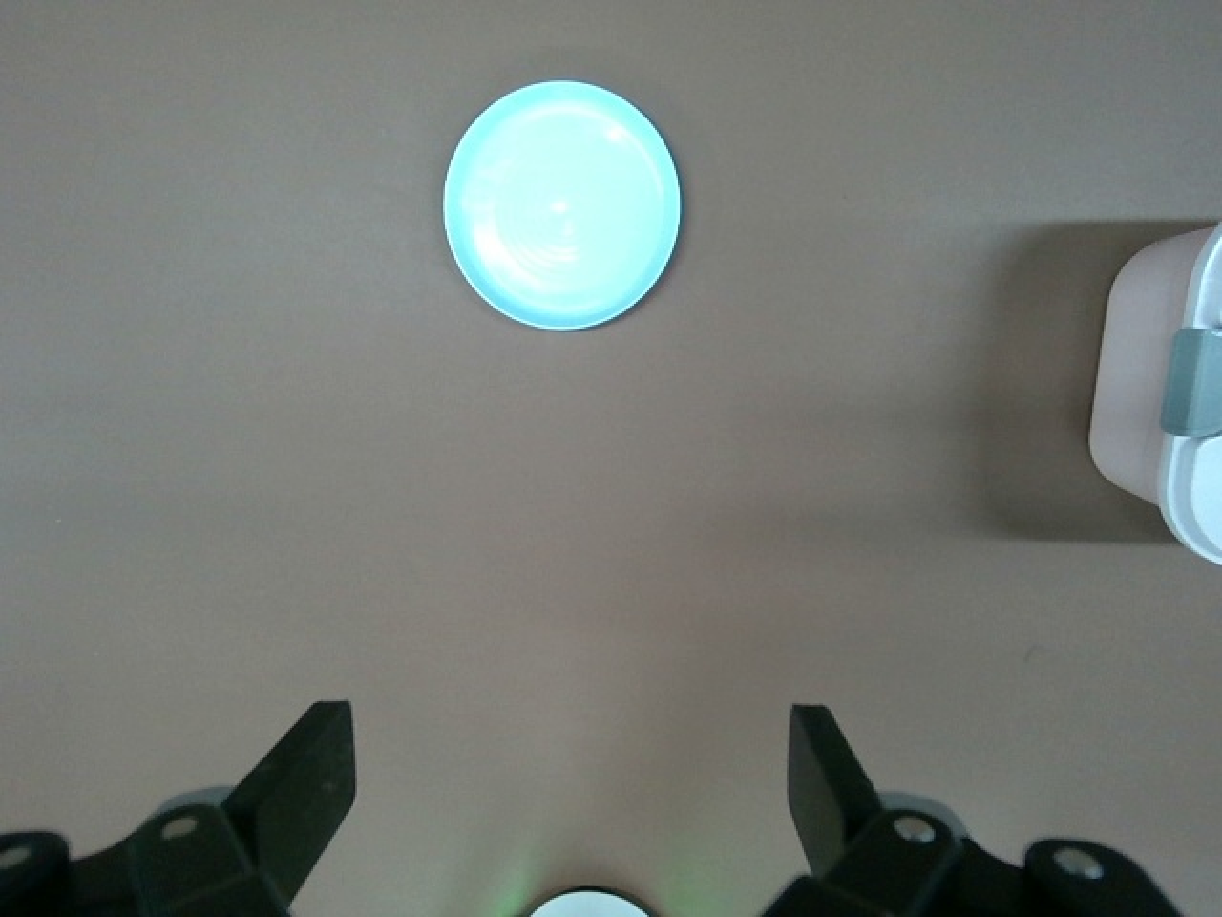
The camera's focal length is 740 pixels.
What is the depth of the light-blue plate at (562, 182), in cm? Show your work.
Actual size ≈ 18.5 cm
Edges: (562, 83), (562, 329)
Size in the image = 329 - 83 = 246 px
Depth = focal length · actual size / size in the image = 740 · 18.5 / 246 = 55.7 cm
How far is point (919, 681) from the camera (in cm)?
65.6
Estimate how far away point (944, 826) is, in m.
0.107
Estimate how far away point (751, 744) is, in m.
0.678
